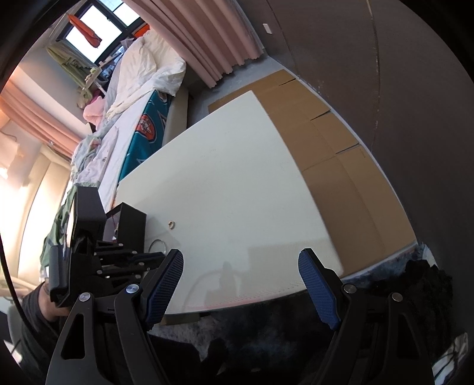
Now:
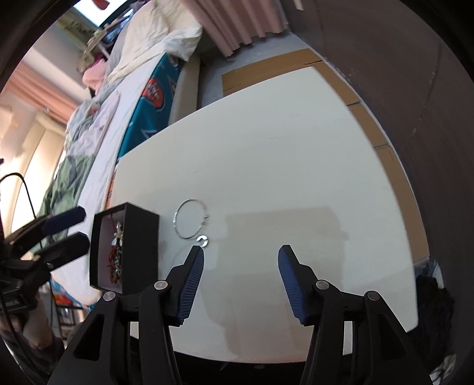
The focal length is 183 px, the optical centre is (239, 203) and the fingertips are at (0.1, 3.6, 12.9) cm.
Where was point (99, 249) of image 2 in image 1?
[102, 243]
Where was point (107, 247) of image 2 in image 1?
[109, 241]
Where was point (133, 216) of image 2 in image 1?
[127, 214]
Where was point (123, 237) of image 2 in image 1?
[118, 231]
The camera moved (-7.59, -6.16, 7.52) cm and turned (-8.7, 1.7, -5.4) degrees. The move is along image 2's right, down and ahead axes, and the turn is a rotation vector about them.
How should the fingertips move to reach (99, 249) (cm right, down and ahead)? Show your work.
Same point in image 1: (102, 243)
Lens distortion: too large to triangulate
Depth by eye ≈ 21.8 cm
Right of the camera ≈ -22.1 cm
Down from the camera ≈ 7.1 cm
From the fingertips = (right, down, depth) - fingertips = (-22.1, 7.1, 21.8) - (0.1, 3.6, 12.9) = (-22.2, 3.5, 8.9) cm
Would the fingertips close on that exact spot? no
